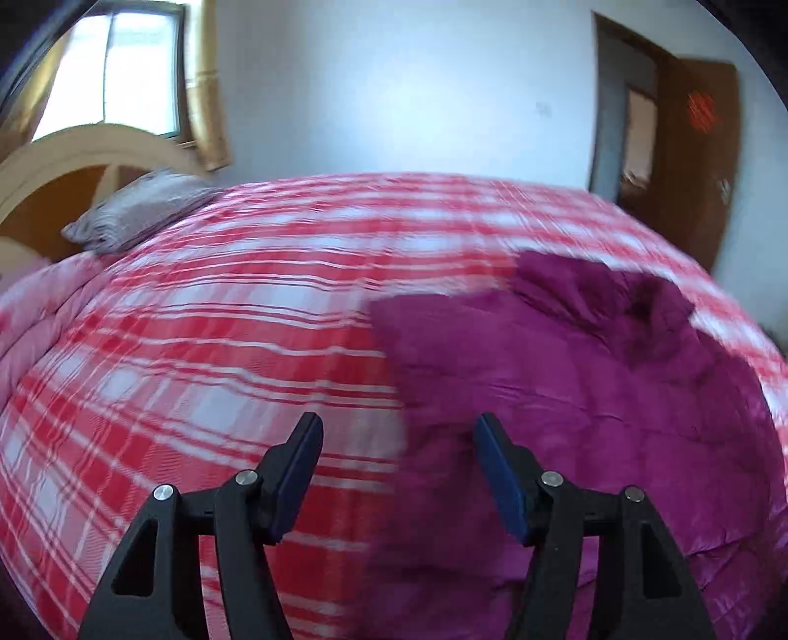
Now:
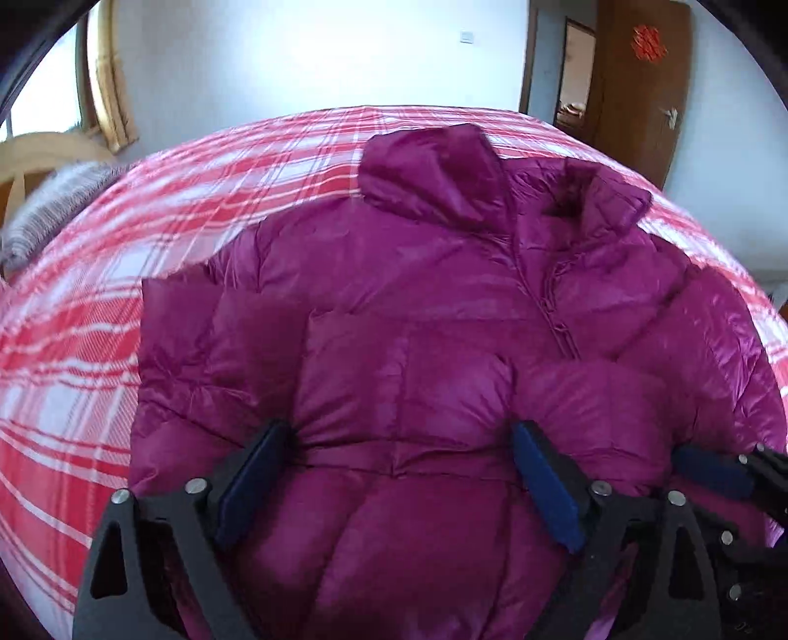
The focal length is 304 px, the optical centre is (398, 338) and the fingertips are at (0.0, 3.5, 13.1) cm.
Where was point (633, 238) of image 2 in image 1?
[683, 334]
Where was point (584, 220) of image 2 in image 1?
[652, 323]
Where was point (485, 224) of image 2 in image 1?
[599, 327]
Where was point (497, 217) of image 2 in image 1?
[607, 324]
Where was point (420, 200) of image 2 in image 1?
[560, 305]
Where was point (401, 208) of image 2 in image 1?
[543, 306]
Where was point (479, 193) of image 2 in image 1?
[596, 304]
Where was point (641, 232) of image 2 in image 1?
[690, 328]
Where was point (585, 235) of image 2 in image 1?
[653, 334]
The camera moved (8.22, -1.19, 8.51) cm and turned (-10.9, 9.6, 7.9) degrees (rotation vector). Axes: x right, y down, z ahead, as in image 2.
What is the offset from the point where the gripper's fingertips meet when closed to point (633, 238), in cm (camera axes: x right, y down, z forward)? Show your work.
In image 1: (683, 334)
Lens distortion: too large to triangulate
Depth ≈ 17.9 cm
Right of the camera ≈ 18.8 cm
Down from the camera ≈ -8.0 cm
Offset = (right, down, depth) - fingertips = (18.8, -8.0, 17.9) - (0.0, 3.5, 13.1) = (18.8, -11.5, 4.8) cm
Between the fingers? no
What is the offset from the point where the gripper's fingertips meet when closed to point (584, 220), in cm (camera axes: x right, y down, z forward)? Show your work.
In image 1: (652, 323)
Lens distortion: too large to triangulate
Depth ≈ 18.0 cm
Right of the camera ≈ 13.7 cm
Down from the camera ≈ -8.7 cm
Offset = (right, down, depth) - fingertips = (13.7, -8.7, 18.0) - (0.0, 3.5, 13.1) = (13.7, -12.2, 4.9) cm
Between the fingers? no
